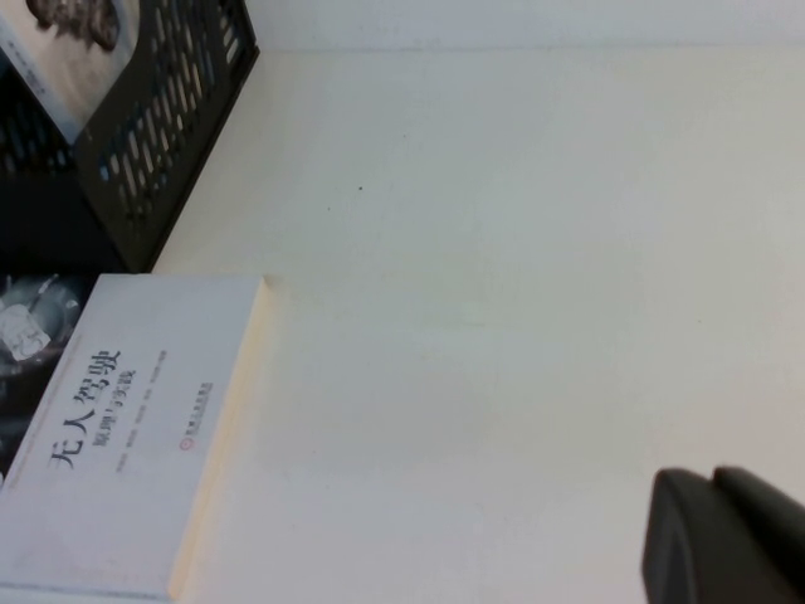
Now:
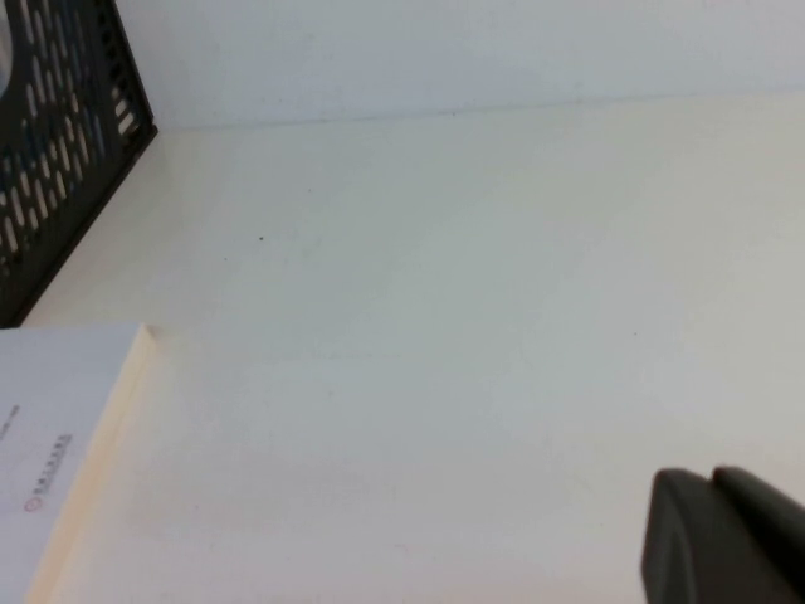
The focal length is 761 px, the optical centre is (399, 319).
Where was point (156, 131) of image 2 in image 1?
[258, 52]
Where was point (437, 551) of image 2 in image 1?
[513, 514]
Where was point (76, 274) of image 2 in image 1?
[197, 215]
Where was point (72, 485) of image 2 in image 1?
[216, 429]
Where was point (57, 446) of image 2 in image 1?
[201, 392]
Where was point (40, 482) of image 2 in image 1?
[190, 424]
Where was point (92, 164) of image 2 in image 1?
[205, 99]
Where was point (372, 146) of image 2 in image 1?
[467, 84]
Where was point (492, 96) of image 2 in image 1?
[590, 31]
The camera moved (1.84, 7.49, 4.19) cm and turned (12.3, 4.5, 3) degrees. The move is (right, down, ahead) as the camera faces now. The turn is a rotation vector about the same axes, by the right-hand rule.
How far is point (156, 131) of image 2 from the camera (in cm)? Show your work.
Same point in image 1: (258, 52)
Lens distortion: small
With the camera's turn undone = (258, 52) rotated by (-12.3, -4.5, -3) degrees = (194, 231)
Shift in y = 231 - 131 = 100 px
Pixels from centre = 231 - 319 = -88 px
Depth = (focal length * move down - pixels from centre * move ahead) / shift = (761 * 7.49 - (-88) * 4.19) / 100 = (5699.89 - (-368.72)) / 100 = 6068.61 / 100 = 60.7 cm
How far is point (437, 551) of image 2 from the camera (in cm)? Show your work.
Same point in image 1: (513, 514)
Lens distortion: small
With the camera's turn undone = (513, 514) rotated by (-12.3, -4.5, -3) degrees = (474, 693)
Shift in y = 693 - 551 = 142 px
Pixels from centre = 693 - 319 = 374 px
Depth = (focal length * move down - pixels from centre * move ahead) / shift = (761 * 7.49 - 374 * 4.19) / 142 = (5699.89 - 1567.06) / 142 = 4132.83 / 142 = 29.1 cm
